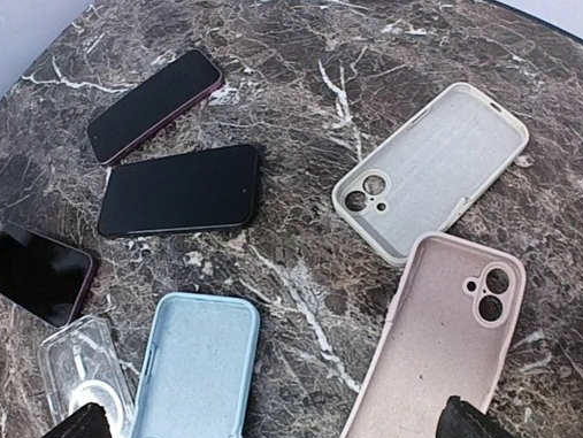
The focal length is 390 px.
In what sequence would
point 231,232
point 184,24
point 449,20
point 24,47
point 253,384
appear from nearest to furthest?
point 253,384 → point 231,232 → point 449,20 → point 184,24 → point 24,47

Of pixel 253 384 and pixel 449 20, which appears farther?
pixel 449 20

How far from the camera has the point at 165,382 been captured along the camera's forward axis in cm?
24.4

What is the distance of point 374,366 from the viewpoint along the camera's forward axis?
0.212 meters

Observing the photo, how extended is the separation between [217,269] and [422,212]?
14.9 centimetres

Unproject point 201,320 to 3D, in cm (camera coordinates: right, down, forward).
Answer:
(-6.1, 6.9, 26.0)

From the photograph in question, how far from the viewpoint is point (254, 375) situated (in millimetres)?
242

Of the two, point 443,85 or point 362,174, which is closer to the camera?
point 362,174

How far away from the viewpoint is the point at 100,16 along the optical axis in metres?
0.495

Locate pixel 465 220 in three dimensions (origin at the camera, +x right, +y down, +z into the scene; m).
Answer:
(0.118, 0.000, 0.251)

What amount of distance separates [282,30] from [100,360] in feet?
1.140

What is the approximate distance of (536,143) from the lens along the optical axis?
0.259 m

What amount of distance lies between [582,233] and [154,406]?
0.320 meters

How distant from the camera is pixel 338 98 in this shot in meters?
0.316

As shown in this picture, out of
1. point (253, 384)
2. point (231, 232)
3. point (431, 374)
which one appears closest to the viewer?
point (431, 374)

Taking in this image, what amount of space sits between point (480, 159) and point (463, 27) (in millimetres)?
155

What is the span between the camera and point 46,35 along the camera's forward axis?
536 millimetres

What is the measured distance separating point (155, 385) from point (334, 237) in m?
0.161

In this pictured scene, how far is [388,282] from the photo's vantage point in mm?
247

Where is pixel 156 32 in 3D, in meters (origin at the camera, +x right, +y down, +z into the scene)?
(-0.162, -0.229, 0.427)

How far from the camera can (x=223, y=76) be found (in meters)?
0.355

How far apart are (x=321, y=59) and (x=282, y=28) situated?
69 mm
